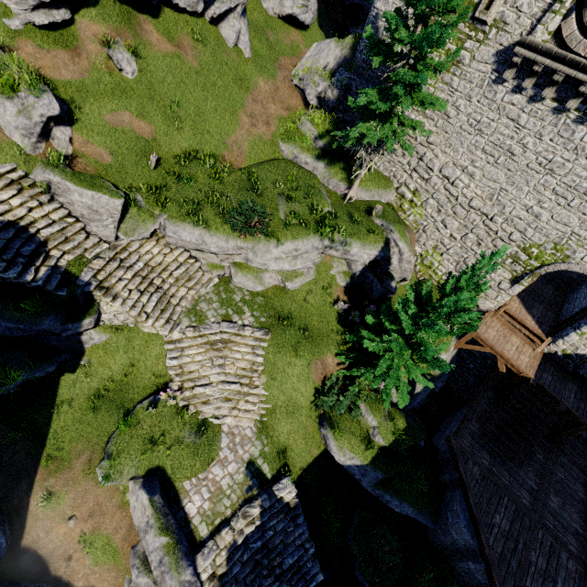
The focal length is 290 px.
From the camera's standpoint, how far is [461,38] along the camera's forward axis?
511 inches

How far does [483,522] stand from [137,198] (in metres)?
18.8

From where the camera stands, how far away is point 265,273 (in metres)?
14.1

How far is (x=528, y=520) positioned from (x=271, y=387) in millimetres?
11525

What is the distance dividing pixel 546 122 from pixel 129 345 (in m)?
19.3

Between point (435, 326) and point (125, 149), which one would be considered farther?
point (125, 149)

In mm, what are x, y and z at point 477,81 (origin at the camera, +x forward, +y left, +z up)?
(13180, -8258, 9535)

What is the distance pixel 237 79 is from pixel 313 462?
794 inches

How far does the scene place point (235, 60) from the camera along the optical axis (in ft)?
53.7

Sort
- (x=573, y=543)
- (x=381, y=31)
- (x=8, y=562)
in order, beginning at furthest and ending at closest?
(x=381, y=31), (x=573, y=543), (x=8, y=562)

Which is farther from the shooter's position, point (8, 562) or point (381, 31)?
point (381, 31)

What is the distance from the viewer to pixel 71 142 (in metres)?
11.5

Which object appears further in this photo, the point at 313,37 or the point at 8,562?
the point at 313,37

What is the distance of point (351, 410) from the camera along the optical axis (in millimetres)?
13281

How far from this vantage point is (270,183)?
49.5 ft

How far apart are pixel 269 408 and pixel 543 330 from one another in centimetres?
1490

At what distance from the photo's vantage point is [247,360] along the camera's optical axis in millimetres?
12664

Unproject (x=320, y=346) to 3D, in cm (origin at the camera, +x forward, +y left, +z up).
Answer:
(1350, -124, -243)

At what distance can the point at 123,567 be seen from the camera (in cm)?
979

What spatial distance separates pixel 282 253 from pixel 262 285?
1993 millimetres

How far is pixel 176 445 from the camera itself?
1094 centimetres

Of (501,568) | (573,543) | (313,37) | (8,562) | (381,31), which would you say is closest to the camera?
(8,562)

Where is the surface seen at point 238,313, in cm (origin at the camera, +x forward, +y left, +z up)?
(1328, 247, -89)
